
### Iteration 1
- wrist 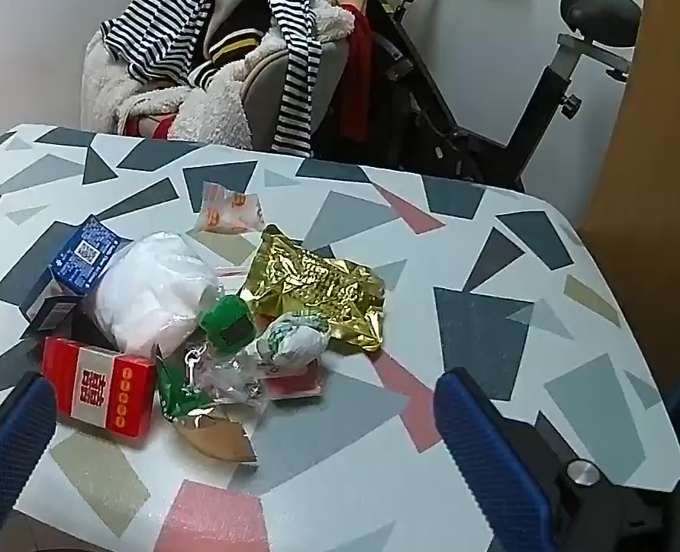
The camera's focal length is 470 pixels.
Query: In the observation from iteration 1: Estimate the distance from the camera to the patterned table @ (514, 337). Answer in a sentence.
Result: The distance from the camera to the patterned table @ (514, 337) comes out to 17.7 inches.

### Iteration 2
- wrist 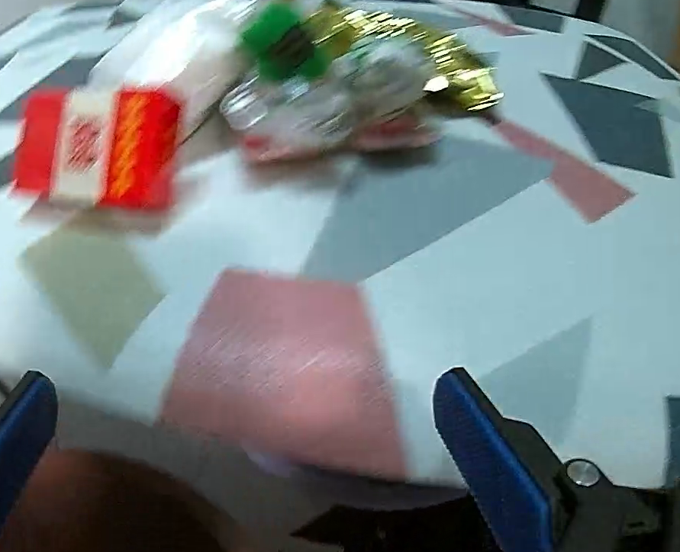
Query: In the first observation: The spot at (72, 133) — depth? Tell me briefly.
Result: The depth at the spot at (72, 133) is 27.4 inches.

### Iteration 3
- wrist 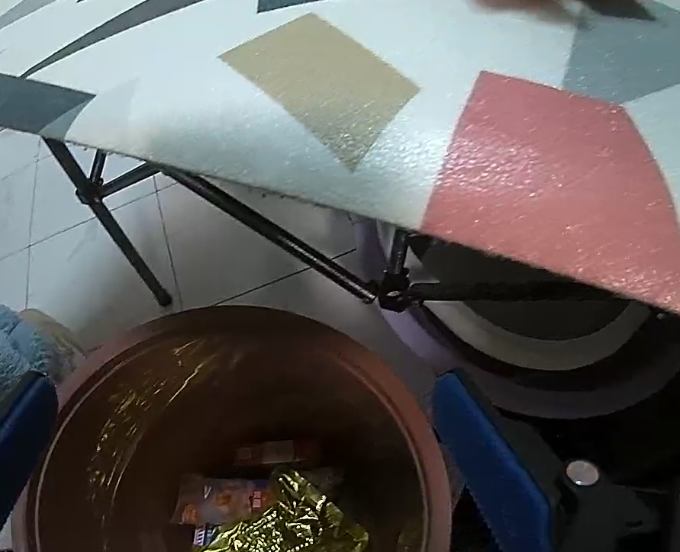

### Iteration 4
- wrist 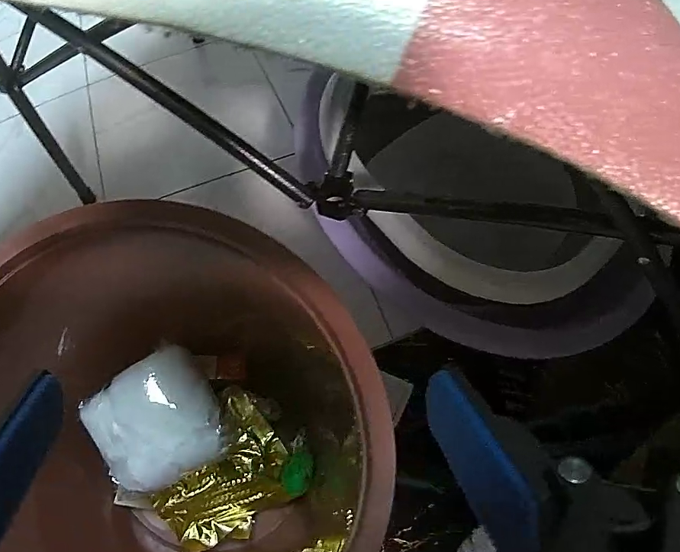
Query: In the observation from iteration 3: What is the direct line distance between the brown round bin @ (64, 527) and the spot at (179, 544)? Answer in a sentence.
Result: The distance from the brown round bin @ (64, 527) to the spot at (179, 544) is 6.8 inches.
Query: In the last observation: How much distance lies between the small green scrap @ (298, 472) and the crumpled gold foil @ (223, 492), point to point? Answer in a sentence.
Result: Going straight from the small green scrap @ (298, 472) to the crumpled gold foil @ (223, 492) covers 2.7 inches.

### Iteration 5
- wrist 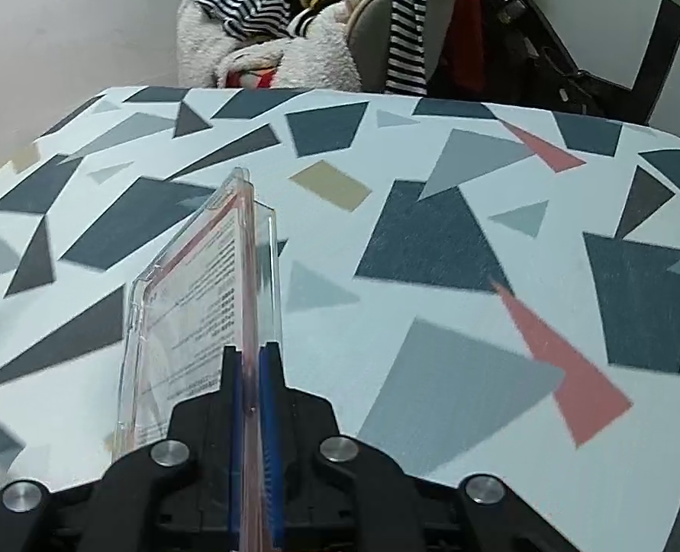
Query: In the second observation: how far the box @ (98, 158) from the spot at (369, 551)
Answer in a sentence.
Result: The distance separating the box @ (98, 158) and the spot at (369, 551) is roughly 20.3 inches.
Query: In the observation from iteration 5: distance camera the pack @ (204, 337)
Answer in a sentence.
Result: The pack @ (204, 337) has a depth from the camera of 5.4 inches.
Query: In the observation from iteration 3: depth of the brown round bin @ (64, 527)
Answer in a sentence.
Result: Along the camera's viewing axis, the brown round bin @ (64, 527) is 10.1 inches out.
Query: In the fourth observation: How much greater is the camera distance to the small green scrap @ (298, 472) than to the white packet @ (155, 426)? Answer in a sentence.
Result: With the white packet @ (155, 426) set to zero depth, the small green scrap @ (298, 472) sits at 2.6 inches.
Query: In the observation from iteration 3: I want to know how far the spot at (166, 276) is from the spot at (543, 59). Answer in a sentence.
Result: A straight line from the spot at (166, 276) to the spot at (543, 59) would be 27.3 inches long.
